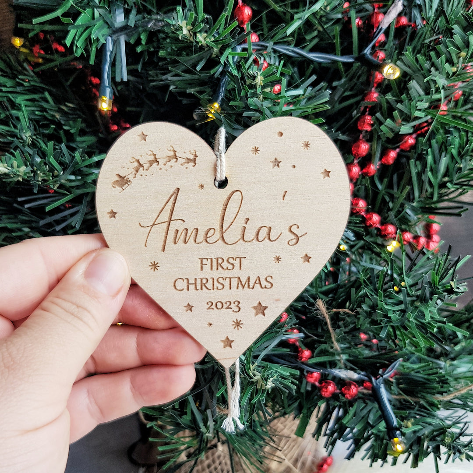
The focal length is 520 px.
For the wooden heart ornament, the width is 0.090 m.
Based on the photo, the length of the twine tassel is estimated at 0.029 m.
